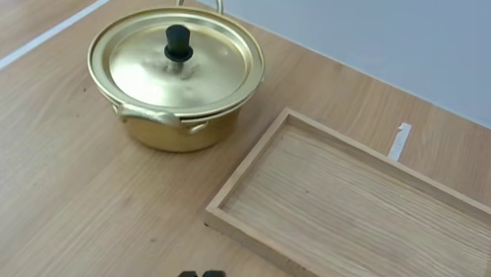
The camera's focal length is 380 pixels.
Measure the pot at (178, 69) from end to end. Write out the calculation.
Real size ≈ 16.8 cm
Edges: (140, 11), (225, 135)
Size in pixels = √((225 - 140)² + (135 - 11)²) = 150 px
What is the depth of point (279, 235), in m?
0.352
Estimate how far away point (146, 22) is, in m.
0.411
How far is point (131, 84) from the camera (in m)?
0.351
